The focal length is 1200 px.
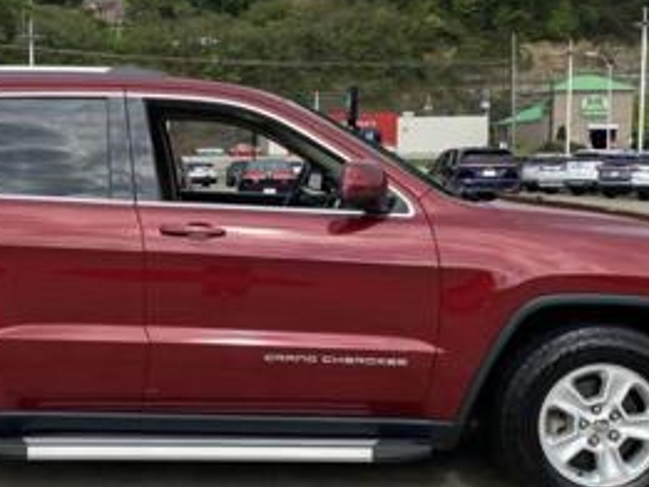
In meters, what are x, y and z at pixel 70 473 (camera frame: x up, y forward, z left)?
(-1.08, 5.52, 1.19)

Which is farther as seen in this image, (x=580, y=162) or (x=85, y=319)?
(x=580, y=162)

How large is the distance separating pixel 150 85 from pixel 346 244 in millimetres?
1076

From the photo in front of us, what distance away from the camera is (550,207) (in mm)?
5532

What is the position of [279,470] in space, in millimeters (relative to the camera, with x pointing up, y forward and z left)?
(-1074, 5652, 212)

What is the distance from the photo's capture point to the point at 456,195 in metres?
5.18

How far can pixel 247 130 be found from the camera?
17.1 feet

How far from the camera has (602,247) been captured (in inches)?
196

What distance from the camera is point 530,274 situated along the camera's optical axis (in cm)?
491

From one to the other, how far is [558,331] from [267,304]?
1.22 metres

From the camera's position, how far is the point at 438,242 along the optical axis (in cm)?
488

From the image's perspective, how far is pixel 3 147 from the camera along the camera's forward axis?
16.0 feet

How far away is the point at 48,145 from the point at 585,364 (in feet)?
7.75

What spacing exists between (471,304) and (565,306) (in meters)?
0.41

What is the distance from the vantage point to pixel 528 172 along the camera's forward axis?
41243mm

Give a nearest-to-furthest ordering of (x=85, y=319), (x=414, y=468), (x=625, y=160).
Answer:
(x=85, y=319), (x=414, y=468), (x=625, y=160)

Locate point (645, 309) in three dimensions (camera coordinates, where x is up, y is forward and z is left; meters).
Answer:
(-0.27, 5.05, -1.30)

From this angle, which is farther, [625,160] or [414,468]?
[625,160]

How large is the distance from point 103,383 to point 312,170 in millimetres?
1336

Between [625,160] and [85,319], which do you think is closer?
[85,319]

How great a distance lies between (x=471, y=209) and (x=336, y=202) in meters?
0.55

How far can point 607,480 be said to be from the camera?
5046 mm

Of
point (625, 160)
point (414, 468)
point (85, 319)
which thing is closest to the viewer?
point (85, 319)
